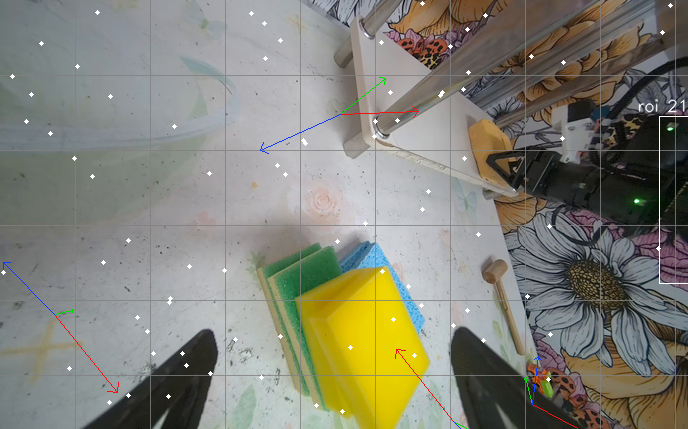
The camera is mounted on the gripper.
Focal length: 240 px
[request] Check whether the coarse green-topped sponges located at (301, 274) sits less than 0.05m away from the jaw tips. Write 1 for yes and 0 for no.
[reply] 0
